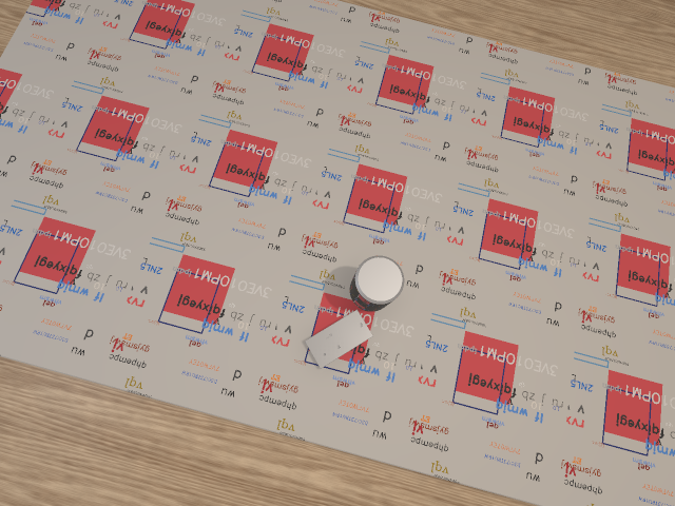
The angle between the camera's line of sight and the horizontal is 75 degrees.
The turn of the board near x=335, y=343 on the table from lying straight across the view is 31 degrees.
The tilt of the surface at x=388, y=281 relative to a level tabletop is 0 degrees.
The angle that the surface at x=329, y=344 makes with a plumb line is 89 degrees.
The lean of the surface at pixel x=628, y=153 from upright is 90 degrees.
